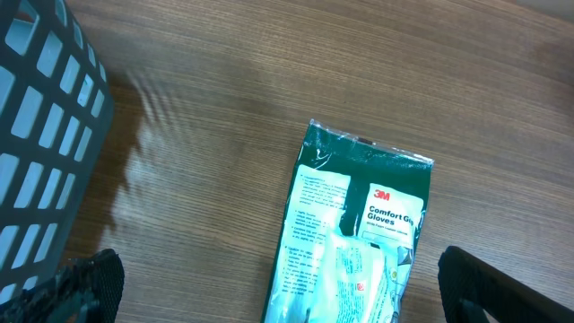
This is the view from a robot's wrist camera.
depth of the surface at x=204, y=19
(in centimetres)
Approx. 31.2 cm.
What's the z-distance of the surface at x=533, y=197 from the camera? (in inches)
Approx. 12.8 in.
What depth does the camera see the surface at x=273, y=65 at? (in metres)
Approx. 0.312 m.
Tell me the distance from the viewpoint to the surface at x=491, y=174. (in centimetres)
Approx. 32.2 cm.
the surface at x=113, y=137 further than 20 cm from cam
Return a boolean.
True
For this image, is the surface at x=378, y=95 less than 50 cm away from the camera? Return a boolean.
True
